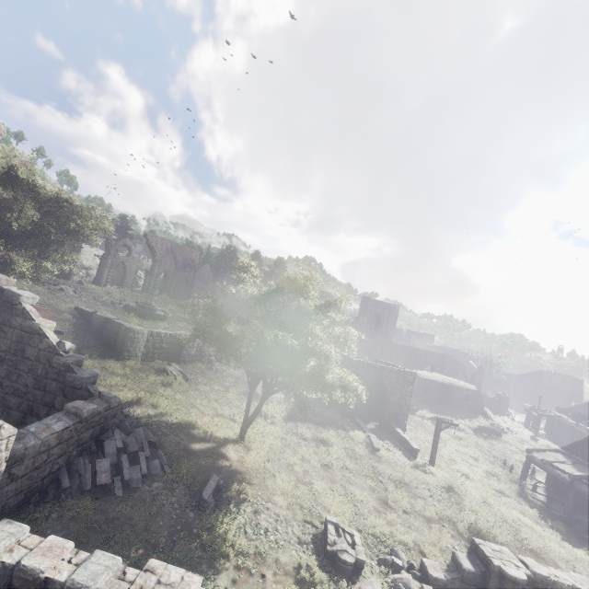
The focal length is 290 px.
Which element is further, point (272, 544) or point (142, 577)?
point (272, 544)

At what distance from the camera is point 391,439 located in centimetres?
2300

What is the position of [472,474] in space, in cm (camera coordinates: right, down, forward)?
(1305, 1318, 2158)

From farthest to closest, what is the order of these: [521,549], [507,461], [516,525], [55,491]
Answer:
[507,461], [516,525], [521,549], [55,491]

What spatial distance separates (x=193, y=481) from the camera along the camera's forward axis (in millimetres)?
11562

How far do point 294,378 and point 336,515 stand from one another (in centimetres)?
588

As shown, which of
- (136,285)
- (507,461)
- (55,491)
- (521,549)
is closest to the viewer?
(55,491)

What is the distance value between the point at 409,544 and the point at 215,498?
26.8ft

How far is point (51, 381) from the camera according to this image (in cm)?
1118

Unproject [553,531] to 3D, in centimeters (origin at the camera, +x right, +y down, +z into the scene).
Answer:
(1550, 1418, 1762)

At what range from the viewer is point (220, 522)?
986 centimetres

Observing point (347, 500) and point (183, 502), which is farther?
point (347, 500)

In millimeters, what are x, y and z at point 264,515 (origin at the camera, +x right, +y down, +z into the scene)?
(-1114, 8244, 10969)

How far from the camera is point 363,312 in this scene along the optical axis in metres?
46.5

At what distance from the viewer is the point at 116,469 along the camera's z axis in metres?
10.6

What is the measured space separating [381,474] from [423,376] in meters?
25.0

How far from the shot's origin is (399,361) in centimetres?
4641

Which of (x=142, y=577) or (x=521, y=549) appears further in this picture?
(x=521, y=549)

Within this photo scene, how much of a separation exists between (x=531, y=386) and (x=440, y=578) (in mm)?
86167

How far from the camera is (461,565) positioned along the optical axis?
33.1 ft

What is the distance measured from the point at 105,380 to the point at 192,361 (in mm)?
8646

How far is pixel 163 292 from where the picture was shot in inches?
2025

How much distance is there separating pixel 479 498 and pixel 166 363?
22643mm
